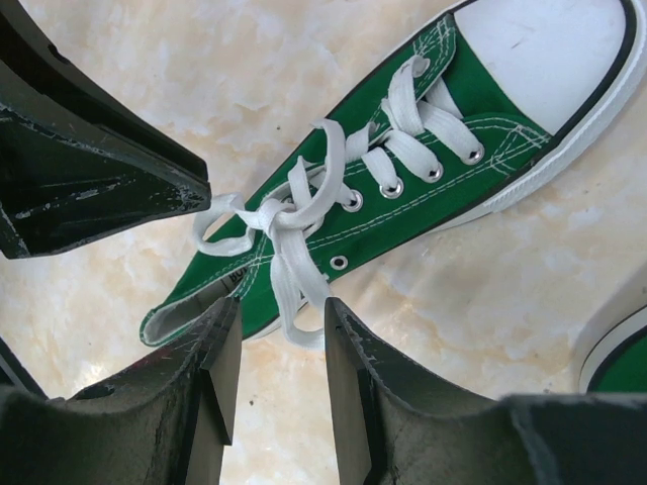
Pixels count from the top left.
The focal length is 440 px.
how far do I still have to push forward to be even with the shoe near (x=500, y=90)
about 7.7 centimetres
Relative to my fingertips, how far to the side is the shoe near (x=500, y=90)?
8.7 centimetres to the right
